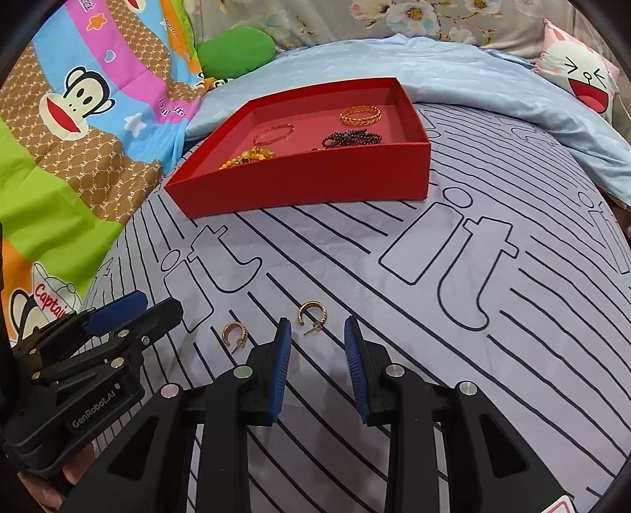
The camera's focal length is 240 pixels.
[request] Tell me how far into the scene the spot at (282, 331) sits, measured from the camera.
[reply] Close to 10.9 centimeters.
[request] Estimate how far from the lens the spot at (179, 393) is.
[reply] Roughly 6.3 centimeters.
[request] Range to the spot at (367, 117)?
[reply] The depth is 28.7 centimeters.
